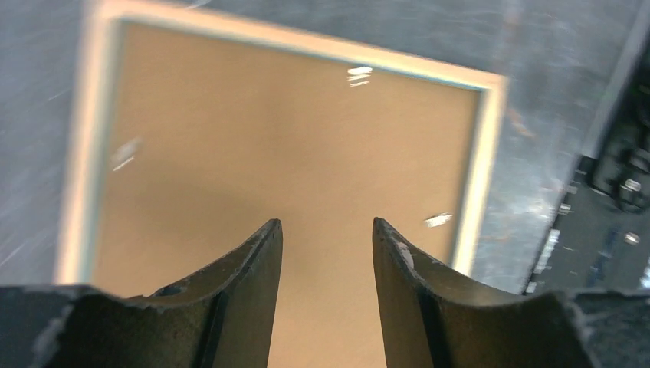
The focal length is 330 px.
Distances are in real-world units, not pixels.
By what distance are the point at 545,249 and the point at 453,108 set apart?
0.554 feet

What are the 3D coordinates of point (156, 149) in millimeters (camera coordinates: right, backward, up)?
(-141, -268, 28)

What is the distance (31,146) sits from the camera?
0.866 ft

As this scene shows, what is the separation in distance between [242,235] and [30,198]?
173 mm

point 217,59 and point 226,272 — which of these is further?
point 217,59

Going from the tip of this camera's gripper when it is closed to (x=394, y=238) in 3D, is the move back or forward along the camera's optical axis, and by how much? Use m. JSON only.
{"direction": "back", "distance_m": 0.036}

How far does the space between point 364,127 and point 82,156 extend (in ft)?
0.76

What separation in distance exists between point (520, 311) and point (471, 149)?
11.16 inches

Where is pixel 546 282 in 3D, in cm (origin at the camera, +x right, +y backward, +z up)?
(21.4, -32.4, -9.7)

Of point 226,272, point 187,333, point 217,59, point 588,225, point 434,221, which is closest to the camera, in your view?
point 187,333

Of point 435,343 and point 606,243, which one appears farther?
point 606,243

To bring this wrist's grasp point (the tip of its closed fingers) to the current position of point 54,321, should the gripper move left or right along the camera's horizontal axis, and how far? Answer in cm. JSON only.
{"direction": "left", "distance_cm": 2.5}

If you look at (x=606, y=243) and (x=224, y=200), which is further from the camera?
(x=606, y=243)

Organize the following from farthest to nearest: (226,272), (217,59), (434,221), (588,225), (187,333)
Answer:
(588,225) → (434,221) → (217,59) → (226,272) → (187,333)

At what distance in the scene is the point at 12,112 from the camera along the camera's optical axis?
261mm

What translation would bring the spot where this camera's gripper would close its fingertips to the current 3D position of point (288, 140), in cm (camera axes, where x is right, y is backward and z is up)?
(-3.3, -12.7, 5.5)

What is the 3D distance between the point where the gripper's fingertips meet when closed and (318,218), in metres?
0.14

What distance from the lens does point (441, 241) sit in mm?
302

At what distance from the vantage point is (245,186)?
276 mm

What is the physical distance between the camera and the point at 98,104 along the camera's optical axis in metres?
0.26

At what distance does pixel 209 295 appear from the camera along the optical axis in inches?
2.64

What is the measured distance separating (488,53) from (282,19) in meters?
0.19

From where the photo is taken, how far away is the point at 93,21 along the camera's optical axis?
0.25 metres

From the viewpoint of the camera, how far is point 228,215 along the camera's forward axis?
0.28 meters

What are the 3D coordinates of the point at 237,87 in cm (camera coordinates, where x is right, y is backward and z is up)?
(-7.5, -26.8, 7.9)

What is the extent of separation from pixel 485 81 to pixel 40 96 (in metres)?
0.37

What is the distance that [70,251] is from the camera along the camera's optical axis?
0.26m
